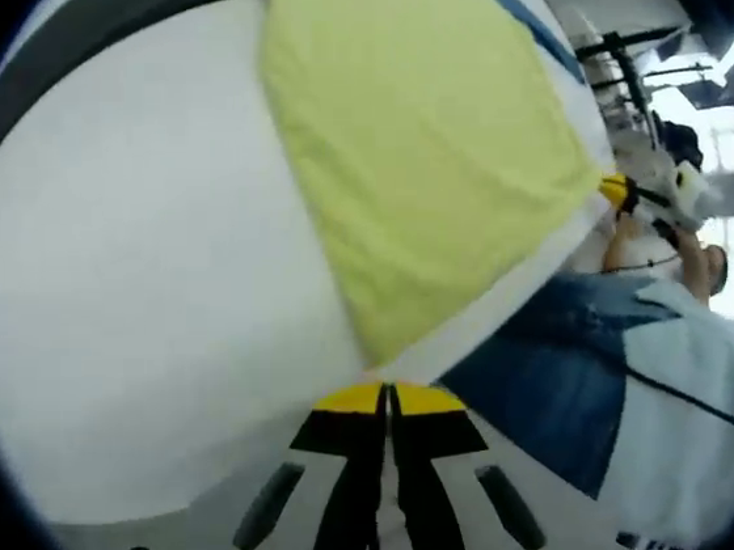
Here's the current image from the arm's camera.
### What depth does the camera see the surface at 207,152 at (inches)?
3.8 inches from the camera.

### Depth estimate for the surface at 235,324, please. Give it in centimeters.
I'd estimate 10.7 centimeters.

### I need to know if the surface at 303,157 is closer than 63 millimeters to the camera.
nope

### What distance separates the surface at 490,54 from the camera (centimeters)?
It's 17.8 centimeters away.

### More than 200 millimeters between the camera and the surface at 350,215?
nope

